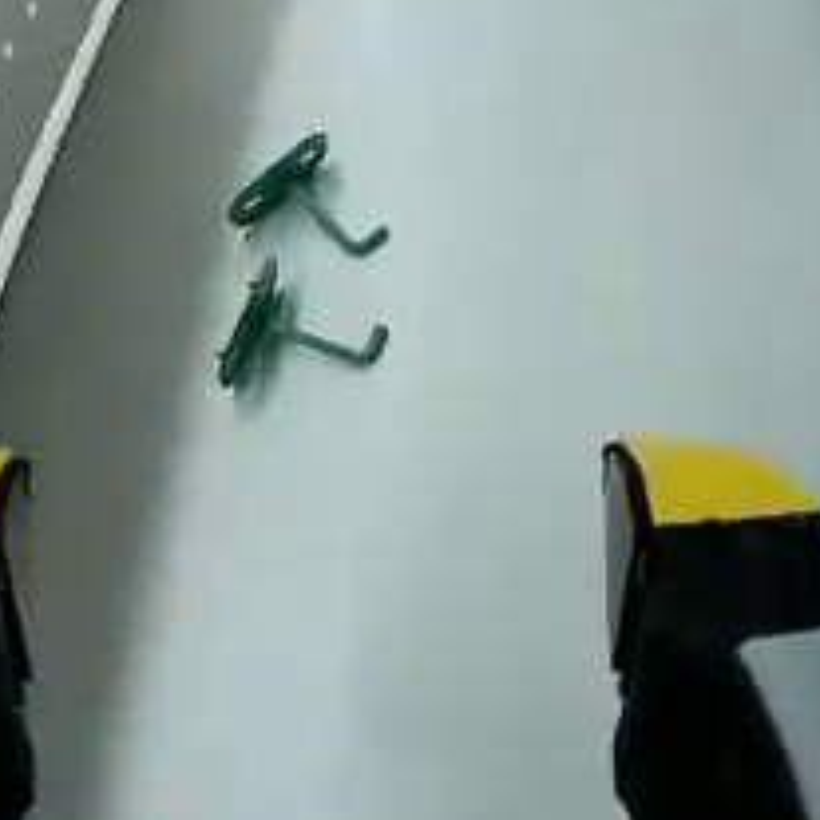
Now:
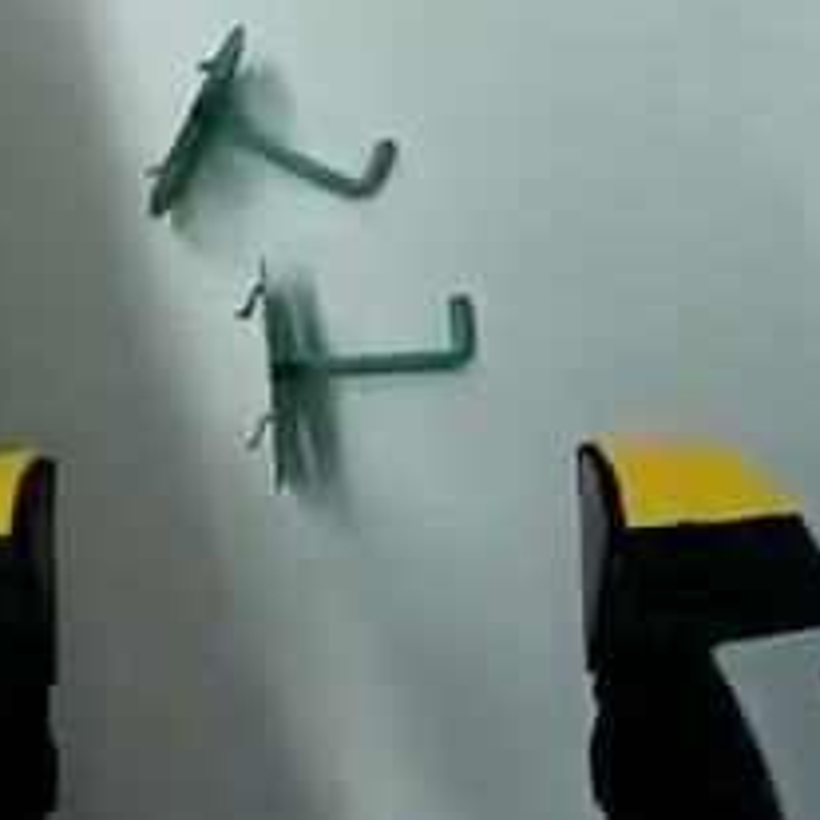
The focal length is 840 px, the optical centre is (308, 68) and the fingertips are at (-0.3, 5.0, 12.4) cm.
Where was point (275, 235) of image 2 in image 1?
[295, 257]
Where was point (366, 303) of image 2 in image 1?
[329, 310]
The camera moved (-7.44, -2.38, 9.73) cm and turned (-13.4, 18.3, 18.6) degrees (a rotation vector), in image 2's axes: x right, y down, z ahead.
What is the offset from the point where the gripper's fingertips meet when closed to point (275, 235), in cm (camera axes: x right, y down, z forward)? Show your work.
Same point in image 1: (295, 257)
Lens distortion: small
With the camera's turn undone = (295, 257) rotated by (13.4, -18.3, -18.6) degrees = (55, 102)
Parallax in x = 55 − 275 = -220 px
Pixels from centre = 55 − 308 = -253 px
Depth = (focal length × move right − pixels from centre × move ahead) / parallax = (840 × (-7.44) − (-253) × 9.73) / (-220) = (-6249.6 − (-2461.69)) / (-220) = -3787.91 / (-220) = 17.2 cm
Right of the camera = (x − centre x) × depth / focal length = (275 − 308) × 17.2 / 840 = -0.7 cm
Down from the camera = (y − centre y) × depth / focal length = (235 − 68) × 17.2 / 840 = 3.4 cm
From the fingertips = (right, down, depth) − fingertips = (-0.7, 3.4, 17.2) − (-0.3, 5.0, 12.4) = (-0.4, -1.6, 4.8) cm
Between the fingers? no
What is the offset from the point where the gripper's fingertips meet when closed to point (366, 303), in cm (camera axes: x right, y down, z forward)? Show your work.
Same point in image 1: (329, 310)
Lens distortion: small
With the camera's turn undone = (329, 310) rotated by (13.4, -18.3, -18.6) degrees = (107, 138)
Parallax in x = 107 − 366 = -259 px
Pixels from centre = 107 − 308 = -201 px
Depth = (focal length × move right − pixels from centre × move ahead) / parallax = (840 × (-7.44) − (-201) × 9.73) / (-259) = (-6249.6 − (-1955.73)) / (-259) = -4293.87 / (-259) = 16.6 cm
Right of the camera ≈ 1.2 cm
Down from the camera ≈ 4.8 cm
From the fingertips = (right, down, depth) − fingertips = (1.2, 4.8, 16.6) − (-0.3, 5.0, 12.4) = (1.5, -0.2, 4.2) cm
Between the fingers? no
